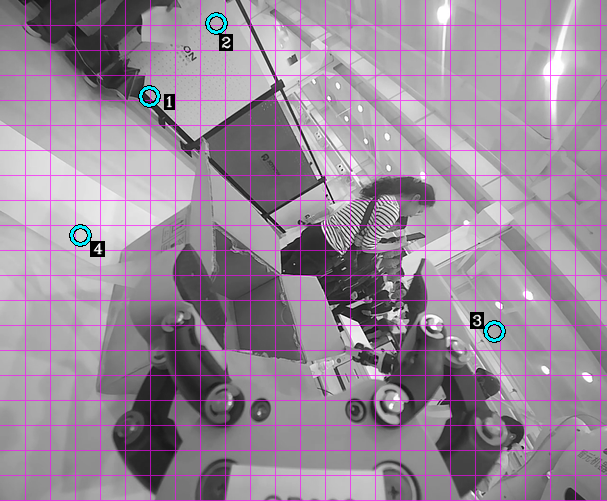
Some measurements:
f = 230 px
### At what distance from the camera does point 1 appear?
Approx. 1.84 m

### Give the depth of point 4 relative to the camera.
Approx. 0.34 m

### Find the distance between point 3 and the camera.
Approx. 4.95 m

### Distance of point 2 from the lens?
Approx. 1.63 m

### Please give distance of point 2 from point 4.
Approx. 2.19 m

